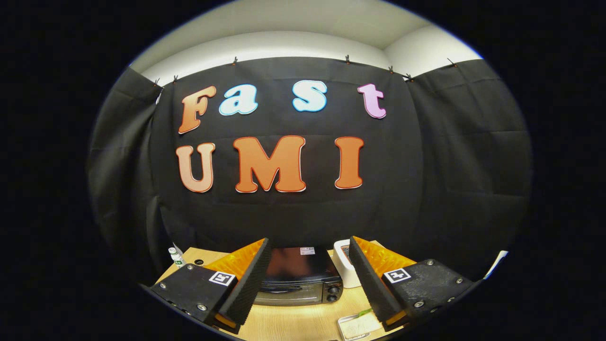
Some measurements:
Q1. distance from camera to the black toaster oven at pixel column 298, row 275, in centimeters? Digits only.
A1. 32.6

Q2. How far does the spot at column 293, row 206 lie from the point of view of this shot, in centimeters? Digits only.
A2. 76.1

Q3. Range to the spot at column 287, row 148, in centimeters? Digits only.
A3. 73.6

Q4. Distance between the black toaster oven at pixel column 298, row 275 and the spot at column 343, row 188 please
[centimeters] Digits only.
A4. 55.3

